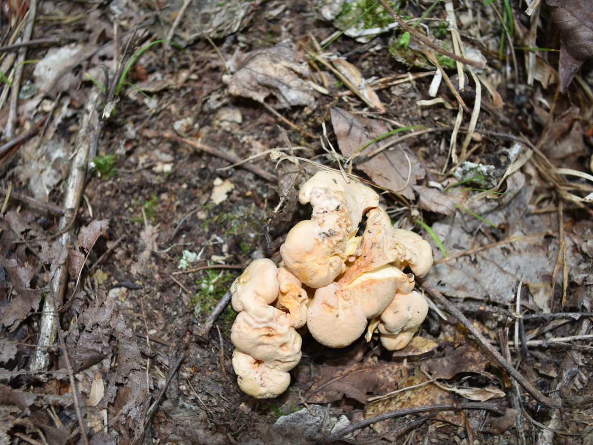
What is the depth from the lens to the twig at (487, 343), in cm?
42.1
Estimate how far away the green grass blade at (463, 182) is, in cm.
50.4
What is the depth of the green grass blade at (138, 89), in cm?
56.9
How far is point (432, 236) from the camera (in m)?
0.466
